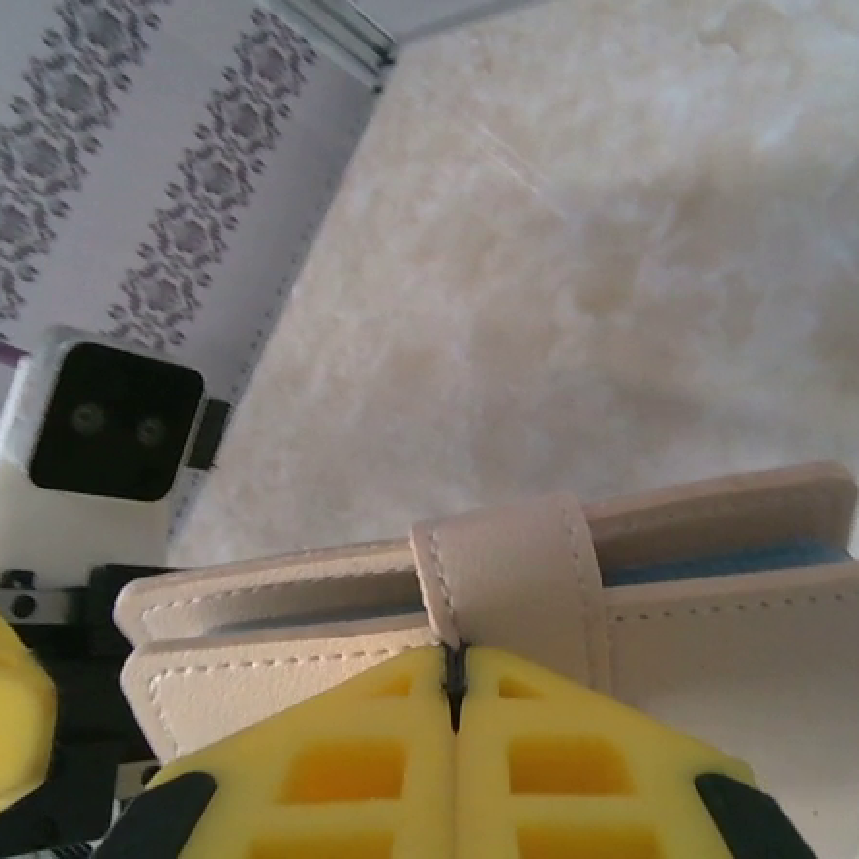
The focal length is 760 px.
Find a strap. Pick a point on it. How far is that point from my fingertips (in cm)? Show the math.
Where the fingertips would meet: pixel (460, 690), depth ≈ 9.3 cm
Strap: pixel (507, 573), depth ≈ 9.1 cm
Forward = object depth - fingertip depth = 9.1 - 9.3 = -0.2 cm
Right of the fingertips ≈ 0.6 cm
Down from the fingertips ≈ -1.5 cm
Total distance = √(forward² + right² + down²) = √((-0.2)² + 0.6² + (-1.5)²) = 1.6 cm
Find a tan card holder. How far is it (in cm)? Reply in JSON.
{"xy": [714, 606], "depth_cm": 9.0}
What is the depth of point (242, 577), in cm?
10.4
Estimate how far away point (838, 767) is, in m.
0.10
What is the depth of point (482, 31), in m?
0.57
